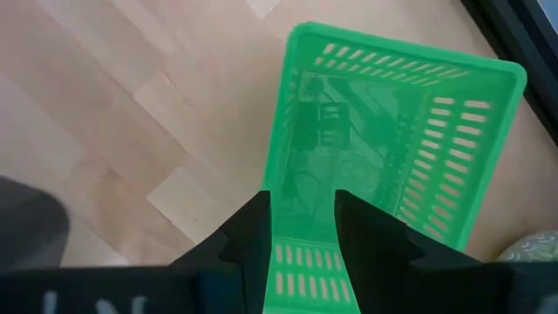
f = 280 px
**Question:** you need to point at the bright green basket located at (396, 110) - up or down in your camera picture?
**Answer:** In the picture, up.

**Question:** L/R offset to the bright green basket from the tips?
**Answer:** 67 mm to the right to line up with the bright green basket.

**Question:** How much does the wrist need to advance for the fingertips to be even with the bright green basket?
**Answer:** About 91 mm along the axis.

